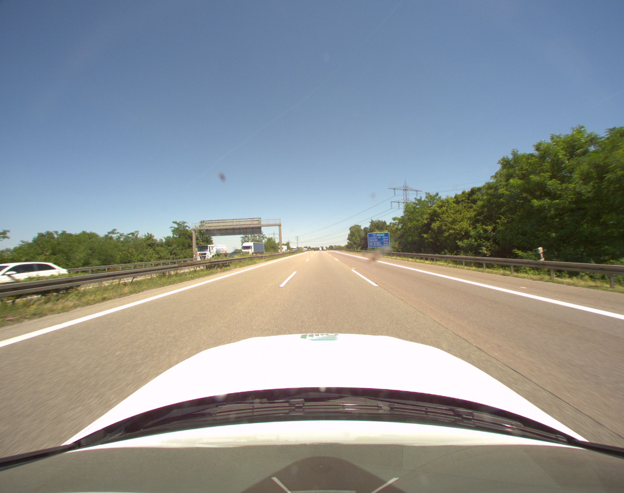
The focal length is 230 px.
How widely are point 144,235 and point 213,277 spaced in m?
37.9

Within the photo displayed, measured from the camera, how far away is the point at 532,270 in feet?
40.3

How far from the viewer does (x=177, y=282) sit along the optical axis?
11234 millimetres

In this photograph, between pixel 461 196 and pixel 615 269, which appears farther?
pixel 461 196

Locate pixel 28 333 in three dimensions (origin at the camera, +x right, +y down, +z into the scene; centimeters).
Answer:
(-549, 166, 446)

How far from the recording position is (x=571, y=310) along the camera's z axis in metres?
5.15

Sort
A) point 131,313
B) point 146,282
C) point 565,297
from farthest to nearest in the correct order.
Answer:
point 146,282 → point 565,297 → point 131,313

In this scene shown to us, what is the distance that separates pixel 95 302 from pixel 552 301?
1314 cm

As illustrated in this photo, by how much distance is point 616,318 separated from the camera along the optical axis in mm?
4568

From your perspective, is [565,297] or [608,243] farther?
[608,243]

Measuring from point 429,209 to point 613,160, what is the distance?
73.0ft

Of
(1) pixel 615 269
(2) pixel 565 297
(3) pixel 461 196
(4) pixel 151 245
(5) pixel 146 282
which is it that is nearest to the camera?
(2) pixel 565 297

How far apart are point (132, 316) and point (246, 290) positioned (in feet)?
11.5

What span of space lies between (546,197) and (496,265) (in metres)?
4.54

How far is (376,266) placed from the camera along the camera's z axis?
17.8 meters

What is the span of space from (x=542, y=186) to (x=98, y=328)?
20.6 metres

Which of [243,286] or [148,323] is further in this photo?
[243,286]

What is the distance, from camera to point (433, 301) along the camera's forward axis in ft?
20.4

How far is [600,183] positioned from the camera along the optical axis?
10990 millimetres

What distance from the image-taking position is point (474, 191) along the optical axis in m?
27.7

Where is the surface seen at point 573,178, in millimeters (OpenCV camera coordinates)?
(14159, -3606, 12856)

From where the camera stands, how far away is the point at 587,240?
12.1 metres

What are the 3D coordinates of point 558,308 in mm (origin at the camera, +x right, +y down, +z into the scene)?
(5583, 1437, 5380)
